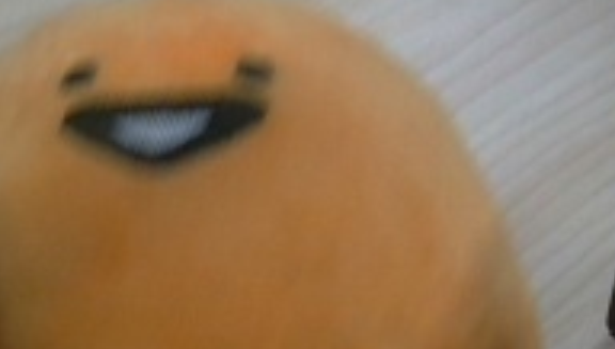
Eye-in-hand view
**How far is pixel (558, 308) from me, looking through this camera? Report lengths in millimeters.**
Roughly 186 millimeters.

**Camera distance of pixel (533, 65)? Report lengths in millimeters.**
Roughly 216 millimeters.

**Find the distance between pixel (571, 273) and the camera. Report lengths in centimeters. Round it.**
Roughly 19 centimeters.

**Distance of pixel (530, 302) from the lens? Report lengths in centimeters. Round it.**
Roughly 19 centimeters.

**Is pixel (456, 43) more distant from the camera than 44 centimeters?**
No.

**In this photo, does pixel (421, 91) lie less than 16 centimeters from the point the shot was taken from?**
No.

